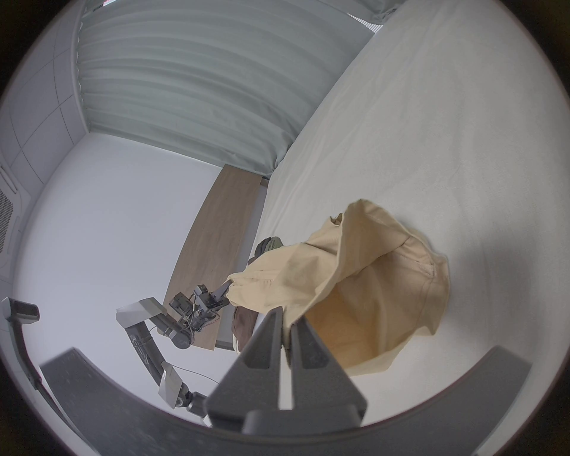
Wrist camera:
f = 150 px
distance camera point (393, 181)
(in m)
0.209 m

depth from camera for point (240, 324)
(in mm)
596 mm

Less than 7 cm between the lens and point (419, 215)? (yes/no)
no

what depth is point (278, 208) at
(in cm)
80.5 cm

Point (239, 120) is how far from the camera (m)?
1.015 m

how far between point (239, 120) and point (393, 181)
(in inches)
48.1 in

